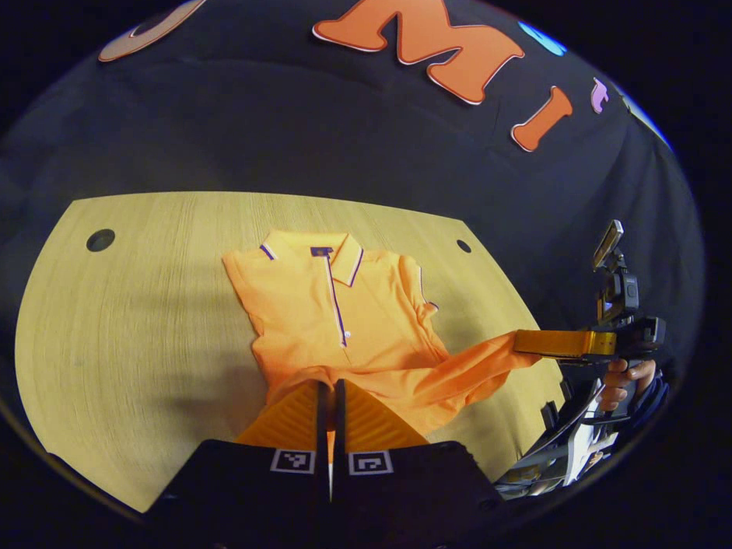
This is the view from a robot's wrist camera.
The point at [347, 311] has a depth from the camera of 36.1 centimeters.
From the viewpoint of this photo, the point at [274, 189] is 46.5 centimeters away.
The distance separating the point at [499, 393] and the point at [467, 168] is roughly 59.2 centimeters.
The point at [499, 393] is at a depth of 38.0 centimeters.
The point at [506, 133] appears at a camera distance of 45.0 centimeters.
In terms of distance to the camera, between the point at [477, 411] and the point at [467, 168] the larger belongs to the point at [467, 168].
The point at [230, 421] lies at roughly 19.4 centimeters from the camera.
